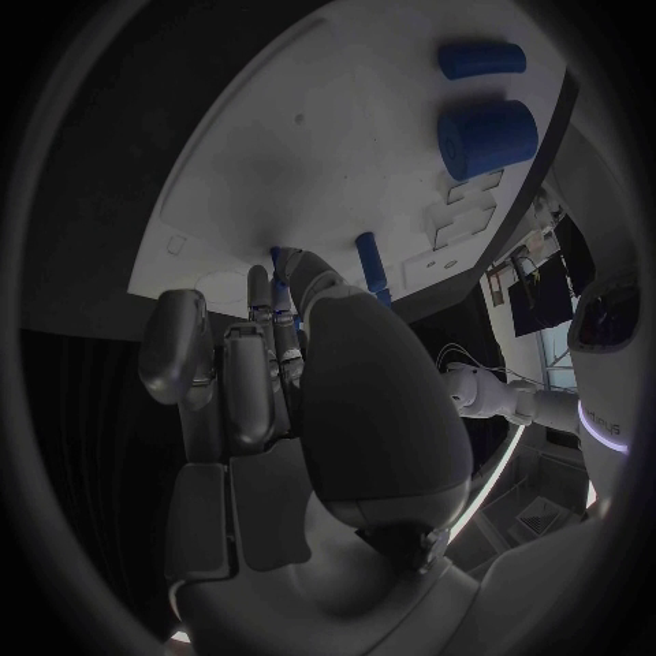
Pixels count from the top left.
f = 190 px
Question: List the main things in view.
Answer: blue cylinders, white table, robot hand, robot arm and head

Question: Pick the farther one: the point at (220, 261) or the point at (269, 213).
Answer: the point at (220, 261)

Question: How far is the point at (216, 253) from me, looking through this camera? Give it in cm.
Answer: 12.3 cm

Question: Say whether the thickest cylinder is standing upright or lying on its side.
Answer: It is lying on its side.

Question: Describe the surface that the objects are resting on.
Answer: a smooth white tabletop

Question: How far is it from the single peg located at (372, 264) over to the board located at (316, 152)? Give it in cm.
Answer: 7.9 cm

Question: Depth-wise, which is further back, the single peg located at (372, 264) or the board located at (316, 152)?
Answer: the single peg

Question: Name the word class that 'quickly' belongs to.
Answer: adverb

